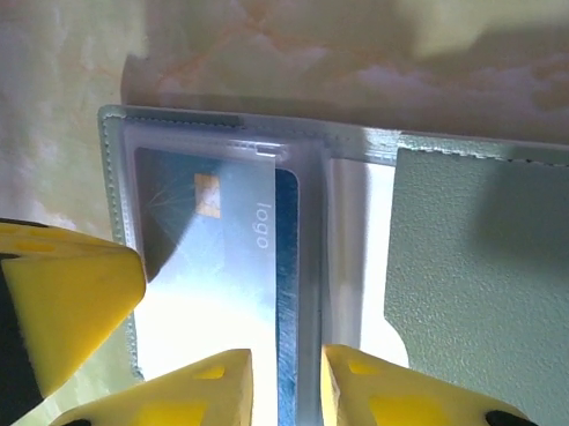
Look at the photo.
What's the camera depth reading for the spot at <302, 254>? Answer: 105 mm
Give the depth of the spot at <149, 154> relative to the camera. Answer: 125 mm
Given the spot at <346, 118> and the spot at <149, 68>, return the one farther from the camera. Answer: the spot at <149, 68>
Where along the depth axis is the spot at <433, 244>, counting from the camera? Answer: 91 mm
